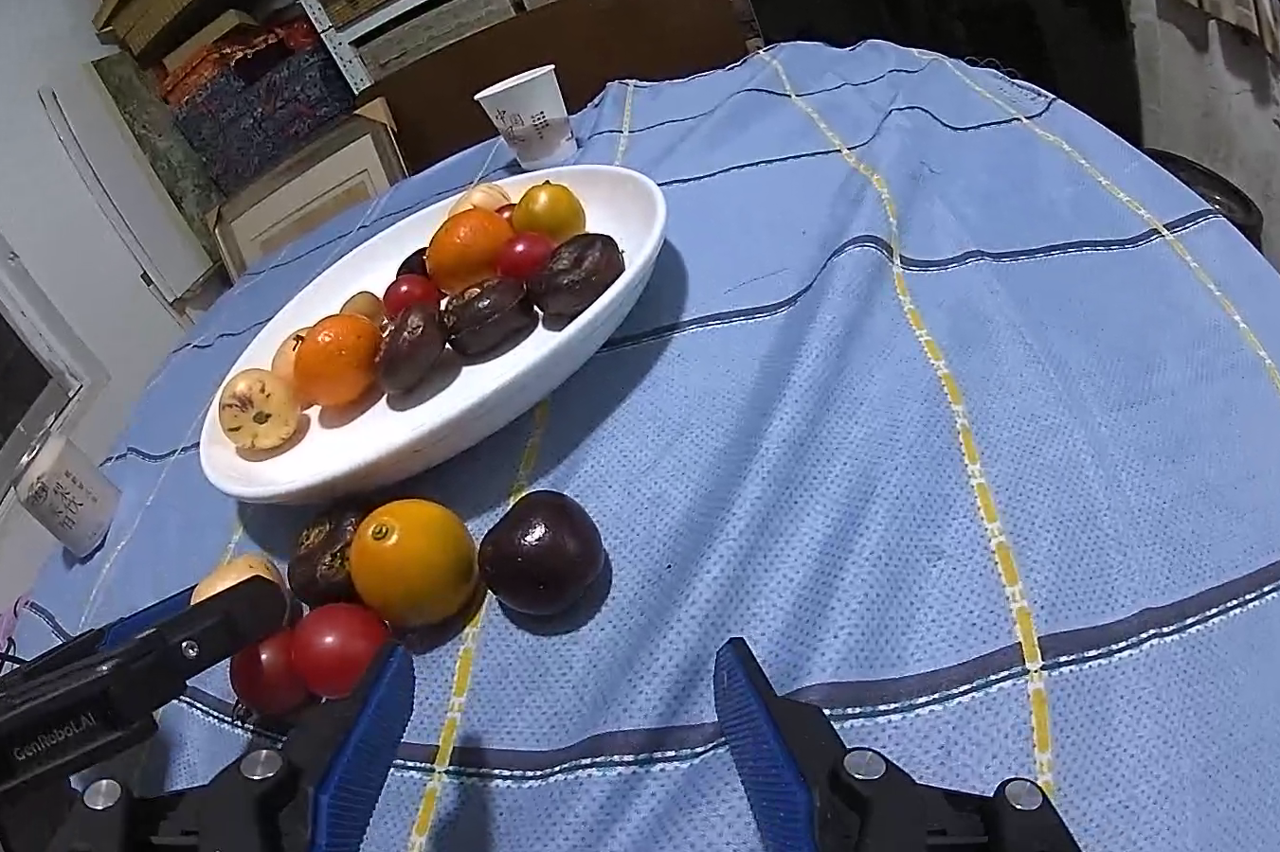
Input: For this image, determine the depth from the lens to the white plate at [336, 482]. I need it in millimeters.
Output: That's 178 mm.
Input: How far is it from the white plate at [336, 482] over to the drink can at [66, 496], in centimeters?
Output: About 31.4 cm apart.
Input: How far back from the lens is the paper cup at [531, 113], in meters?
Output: It's roughly 0.400 m from the lens.
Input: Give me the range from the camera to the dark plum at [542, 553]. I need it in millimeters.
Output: Around 146 mm.
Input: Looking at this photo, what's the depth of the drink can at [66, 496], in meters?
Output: I'd estimate 0.306 m.
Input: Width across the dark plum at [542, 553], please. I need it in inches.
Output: Looks like 1.3 in.
